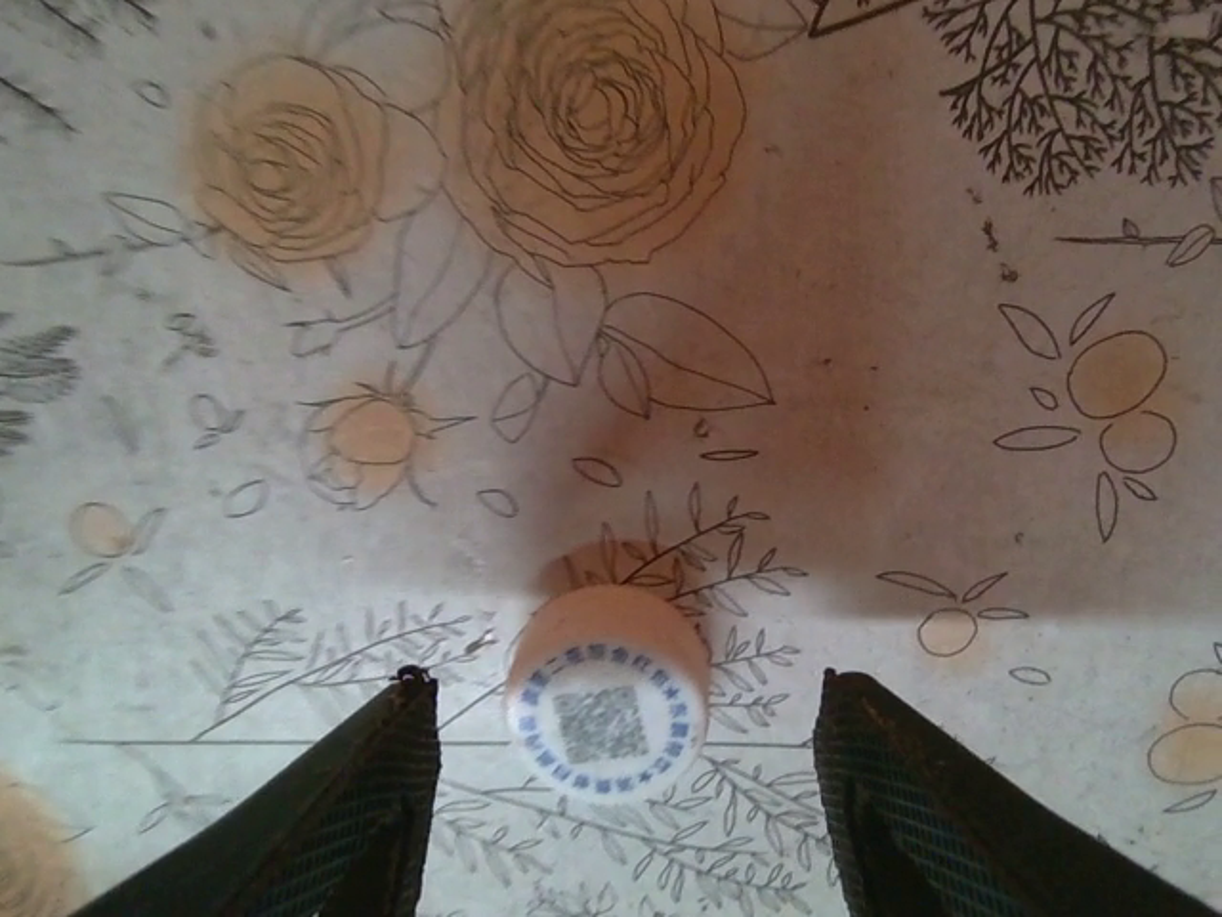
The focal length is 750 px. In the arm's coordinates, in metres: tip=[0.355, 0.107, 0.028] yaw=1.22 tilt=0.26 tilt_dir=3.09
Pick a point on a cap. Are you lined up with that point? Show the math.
Cap: pixel (608, 702)
Where the gripper would land: (631, 699)
Error right in the picture ~ -0.003 m
Error up in the picture ~ -0.001 m
Picture right, in the arm's axes = (cos(yaw), sin(yaw)) = (cos(1.22), sin(1.22)) = (0.344, 0.939)
Picture up, in the arm's axes = (-sin(yaw), cos(yaw)) = (-0.939, 0.344)
Move = error right * picture right + error up * picture up = -0.003 * (0.344, 0.939) + (-0.001) * (-0.939, 0.344) = (0.000, -0.003) m
Goal = tip + move = (0.355, 0.107) + (0.000, -0.003) = (0.355, 0.104) m
Length of the move = sqrt(0.000**2 + (-0.003)**2) = 0.003 m
Lined up (within 0.02 m)? 0.003 < 0.02, so yes
